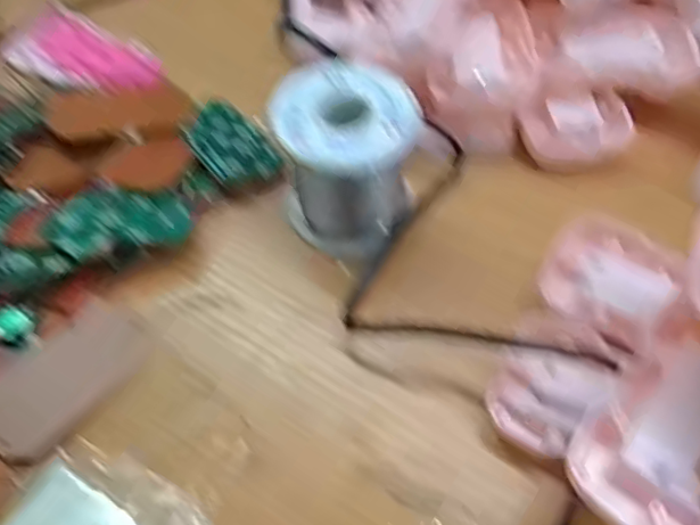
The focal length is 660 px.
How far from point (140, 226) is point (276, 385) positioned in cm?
10.0

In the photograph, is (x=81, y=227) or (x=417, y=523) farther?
(x=81, y=227)

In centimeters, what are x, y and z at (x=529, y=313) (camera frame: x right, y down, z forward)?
(7.6, 2.2, 27.7)

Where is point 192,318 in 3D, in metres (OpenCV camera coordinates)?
(-0.070, 0.025, 0.296)

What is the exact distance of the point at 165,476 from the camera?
10.17 inches

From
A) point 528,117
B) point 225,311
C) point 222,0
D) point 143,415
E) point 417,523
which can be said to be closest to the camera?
point 417,523

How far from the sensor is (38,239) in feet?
1.013

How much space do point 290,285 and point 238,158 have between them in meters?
0.079

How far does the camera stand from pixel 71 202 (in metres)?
0.320

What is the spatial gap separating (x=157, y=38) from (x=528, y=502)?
419 millimetres

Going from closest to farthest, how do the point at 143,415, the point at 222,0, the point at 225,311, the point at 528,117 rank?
1. the point at 143,415
2. the point at 225,311
3. the point at 528,117
4. the point at 222,0

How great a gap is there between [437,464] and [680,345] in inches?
3.96

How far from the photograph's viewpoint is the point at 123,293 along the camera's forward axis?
0.985 ft

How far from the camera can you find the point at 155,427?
26.8 cm

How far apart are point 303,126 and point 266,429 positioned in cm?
12.5

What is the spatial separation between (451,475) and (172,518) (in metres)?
0.107

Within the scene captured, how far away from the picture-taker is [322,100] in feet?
0.922

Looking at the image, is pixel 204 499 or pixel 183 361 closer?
pixel 204 499

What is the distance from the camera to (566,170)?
0.333 meters

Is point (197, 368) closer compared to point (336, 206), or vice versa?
point (197, 368)

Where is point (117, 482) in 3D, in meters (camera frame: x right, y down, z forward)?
(-0.090, 0.085, 0.258)

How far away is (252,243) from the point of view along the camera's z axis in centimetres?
32.0

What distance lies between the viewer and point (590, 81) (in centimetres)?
34.9
